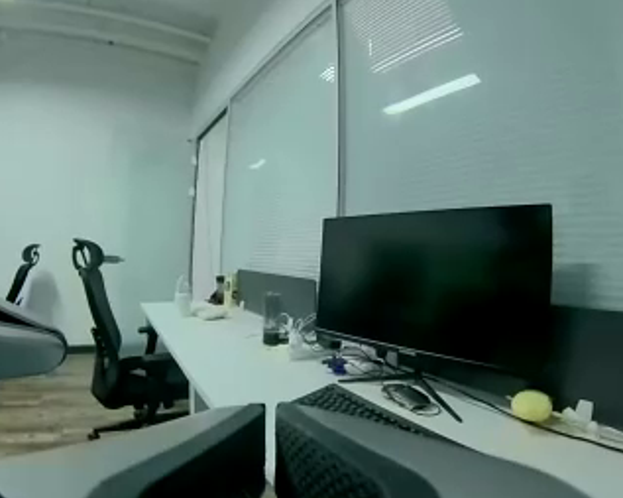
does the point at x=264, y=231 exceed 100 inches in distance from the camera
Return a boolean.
False
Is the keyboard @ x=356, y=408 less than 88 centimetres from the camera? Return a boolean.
True
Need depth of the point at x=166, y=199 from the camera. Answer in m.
2.928 metres
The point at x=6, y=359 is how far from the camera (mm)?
107 millimetres
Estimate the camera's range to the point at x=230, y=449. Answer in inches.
3.0 inches
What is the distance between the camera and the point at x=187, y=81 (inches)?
121.6 inches
